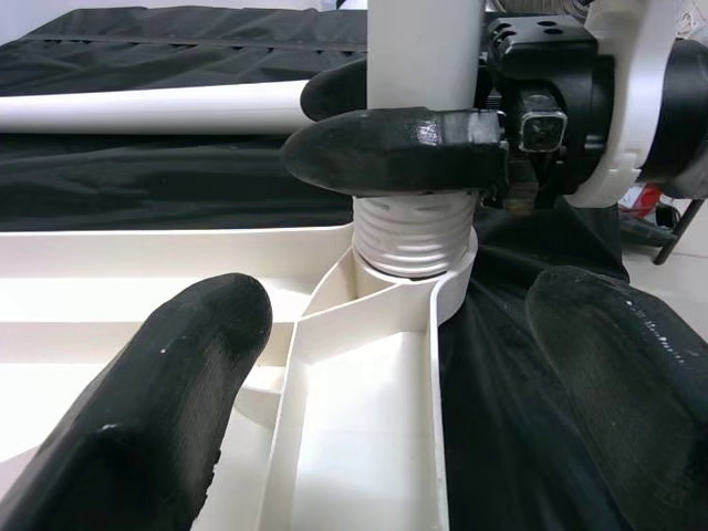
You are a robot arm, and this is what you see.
[request] Estimate the distance that separates pixel (82,362) and pixel (341,347). Give it in millimetres. Roughly is fine.
[reply] roughly 112 mm
[request] Which would the camera see as farther away: pixel (82,362) or pixel (405,24)?
[reply] pixel (82,362)
[request] Estimate the distance between the camera and pixel (436,37). Give it in millimetres. Roughly is fine.
[reply] roughly 136 mm
[request] For this image, determine the depth of pixel (337,464). Give it in millimetres. Roughly is fine.
[reply] roughly 150 mm
[request] Find the distance between pixel (500,201) and pixel (436,37). Give it in millimetres. Roughly is fine.
[reply] roughly 60 mm
